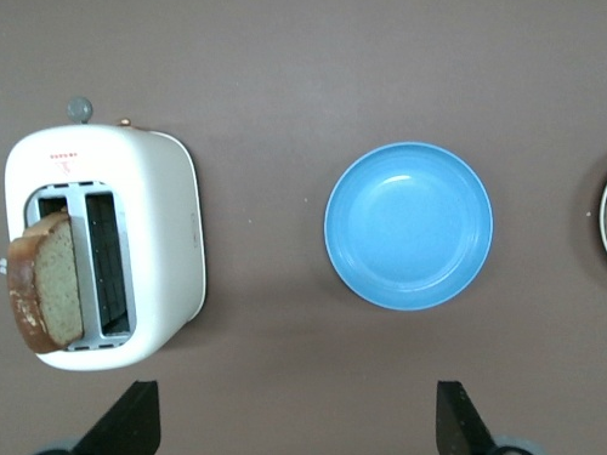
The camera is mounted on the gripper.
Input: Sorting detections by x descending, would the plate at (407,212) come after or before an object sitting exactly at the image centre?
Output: Before
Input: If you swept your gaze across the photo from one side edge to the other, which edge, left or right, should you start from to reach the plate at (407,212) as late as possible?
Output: Left
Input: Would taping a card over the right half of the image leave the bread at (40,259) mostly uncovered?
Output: Yes
